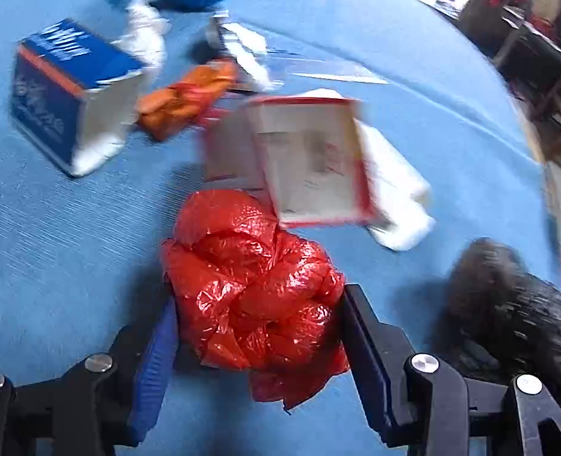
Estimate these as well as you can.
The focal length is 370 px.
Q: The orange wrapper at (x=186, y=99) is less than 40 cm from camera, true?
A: yep
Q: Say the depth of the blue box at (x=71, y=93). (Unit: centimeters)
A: 15.0 cm
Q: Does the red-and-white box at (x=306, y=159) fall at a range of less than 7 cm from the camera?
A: nope
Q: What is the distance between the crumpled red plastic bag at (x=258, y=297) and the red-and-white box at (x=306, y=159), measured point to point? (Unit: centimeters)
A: 5.1 cm
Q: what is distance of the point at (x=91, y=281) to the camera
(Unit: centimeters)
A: 15.8 cm
